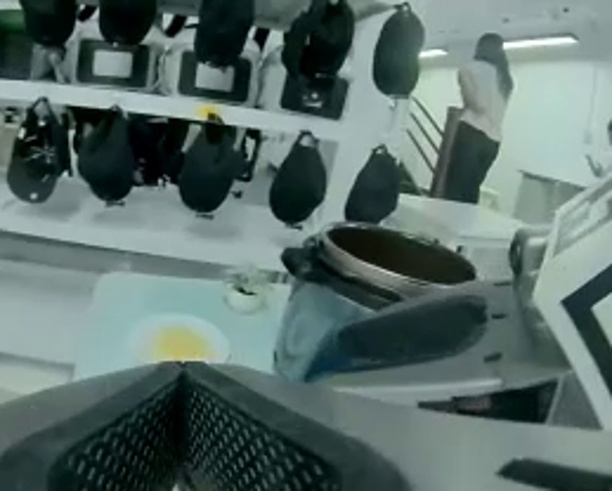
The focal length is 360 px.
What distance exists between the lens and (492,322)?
0.605 ft

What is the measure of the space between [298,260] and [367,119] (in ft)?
3.143

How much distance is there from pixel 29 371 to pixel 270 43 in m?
1.675

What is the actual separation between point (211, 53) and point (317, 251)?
644mm

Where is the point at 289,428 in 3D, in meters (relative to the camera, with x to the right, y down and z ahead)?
(-0.002, 0.038, 0.074)

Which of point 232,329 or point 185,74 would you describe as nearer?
point 232,329

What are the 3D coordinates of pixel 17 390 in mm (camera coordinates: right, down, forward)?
(-919, 548, 928)

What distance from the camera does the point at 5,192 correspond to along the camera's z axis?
2.831ft

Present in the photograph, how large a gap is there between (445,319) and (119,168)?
2.578 ft

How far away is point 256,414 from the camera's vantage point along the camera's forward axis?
0.258 ft

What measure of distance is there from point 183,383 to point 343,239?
46.7 cm

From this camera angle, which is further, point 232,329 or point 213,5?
point 213,5

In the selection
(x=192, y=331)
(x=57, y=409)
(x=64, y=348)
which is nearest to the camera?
(x=57, y=409)

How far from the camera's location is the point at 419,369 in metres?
0.173

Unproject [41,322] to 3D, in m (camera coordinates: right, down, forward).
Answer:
(-0.941, 0.326, 1.078)

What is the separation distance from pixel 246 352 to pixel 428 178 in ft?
14.736

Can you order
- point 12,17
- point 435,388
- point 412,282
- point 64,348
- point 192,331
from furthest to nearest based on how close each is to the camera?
point 64,348 → point 12,17 → point 192,331 → point 412,282 → point 435,388

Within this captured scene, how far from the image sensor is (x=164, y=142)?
1.772 metres

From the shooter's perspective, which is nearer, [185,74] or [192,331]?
[192,331]

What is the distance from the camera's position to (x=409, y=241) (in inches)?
23.05

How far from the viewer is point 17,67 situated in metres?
0.729

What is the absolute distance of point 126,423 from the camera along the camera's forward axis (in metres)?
0.072

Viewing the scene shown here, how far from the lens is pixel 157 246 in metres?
0.980
